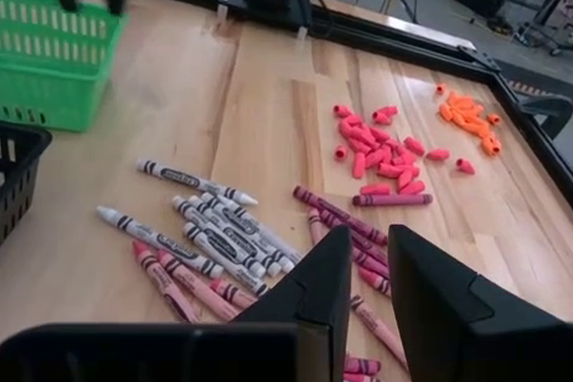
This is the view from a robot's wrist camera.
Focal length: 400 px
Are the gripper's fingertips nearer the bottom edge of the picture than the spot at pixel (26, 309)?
No.
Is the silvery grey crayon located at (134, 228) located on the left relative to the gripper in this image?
yes
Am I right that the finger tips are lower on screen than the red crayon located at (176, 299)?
No.
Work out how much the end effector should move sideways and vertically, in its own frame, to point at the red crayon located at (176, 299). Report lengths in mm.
The in-plane displacement from the gripper axis to the red crayon located at (176, 299) amounts to 100mm to the left and 90mm down.
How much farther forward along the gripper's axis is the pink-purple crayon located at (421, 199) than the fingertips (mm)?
About 235mm, forward only.
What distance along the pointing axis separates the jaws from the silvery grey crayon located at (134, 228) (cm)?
The silvery grey crayon located at (134, 228) is 12.4cm ahead.
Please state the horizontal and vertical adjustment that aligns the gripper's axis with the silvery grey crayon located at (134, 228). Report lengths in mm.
The sideways and vertical offset from the gripper's axis to the silvery grey crayon located at (134, 228) is 136mm to the left and 66mm down.
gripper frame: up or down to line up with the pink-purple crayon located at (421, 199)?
In the tool frame, the vertical direction toward the pink-purple crayon located at (421, 199) is down.
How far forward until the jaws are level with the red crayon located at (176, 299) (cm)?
About 8.8cm.
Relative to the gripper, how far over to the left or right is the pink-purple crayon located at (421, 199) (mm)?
64mm to the right to line up with the pink-purple crayon located at (421, 199).
